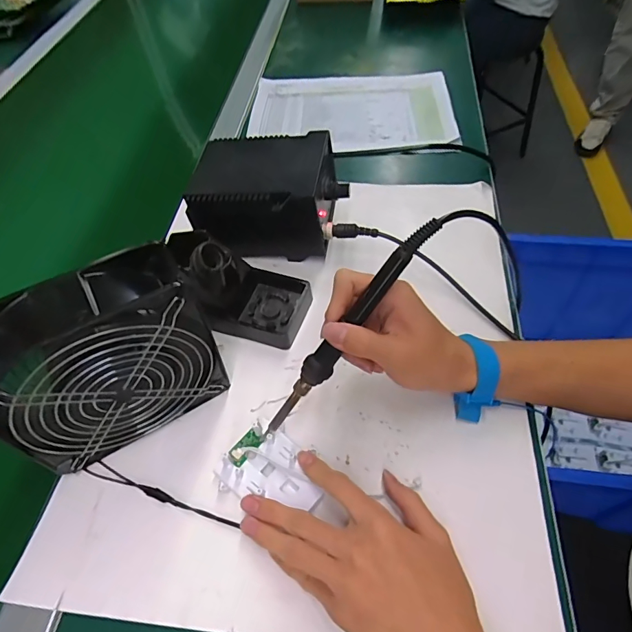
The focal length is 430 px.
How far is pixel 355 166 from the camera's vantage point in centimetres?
55.2

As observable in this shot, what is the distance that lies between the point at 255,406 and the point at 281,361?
1.96 inches

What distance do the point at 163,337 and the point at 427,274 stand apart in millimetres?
274

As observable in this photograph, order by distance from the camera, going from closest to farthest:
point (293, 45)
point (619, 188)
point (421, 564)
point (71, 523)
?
1. point (421, 564)
2. point (71, 523)
3. point (293, 45)
4. point (619, 188)

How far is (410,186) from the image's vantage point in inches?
21.55

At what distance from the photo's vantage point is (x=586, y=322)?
0.82 meters

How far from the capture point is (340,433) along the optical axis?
37.0 cm

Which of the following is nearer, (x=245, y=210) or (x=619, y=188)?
(x=245, y=210)

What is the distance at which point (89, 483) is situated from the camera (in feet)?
1.15

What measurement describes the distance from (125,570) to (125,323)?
18.6 cm

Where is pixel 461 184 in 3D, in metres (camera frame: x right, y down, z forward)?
(0.180, -0.160, 0.535)

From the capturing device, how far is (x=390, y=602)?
0.824 feet

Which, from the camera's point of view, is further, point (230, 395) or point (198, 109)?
point (198, 109)

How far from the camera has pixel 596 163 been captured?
1.50 metres

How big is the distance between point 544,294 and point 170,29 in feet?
5.61

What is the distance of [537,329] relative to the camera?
853mm

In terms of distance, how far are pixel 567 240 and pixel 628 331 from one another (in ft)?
0.92

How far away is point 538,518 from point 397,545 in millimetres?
121

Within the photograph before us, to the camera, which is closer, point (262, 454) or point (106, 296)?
point (106, 296)

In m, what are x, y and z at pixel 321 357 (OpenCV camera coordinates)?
(0.004, 0.031, 0.313)

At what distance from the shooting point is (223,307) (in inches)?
16.48

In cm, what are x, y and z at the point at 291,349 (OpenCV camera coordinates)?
(-2.4, 3.4, 41.6)

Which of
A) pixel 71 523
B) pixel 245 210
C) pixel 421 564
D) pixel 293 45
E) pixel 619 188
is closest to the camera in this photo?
pixel 421 564
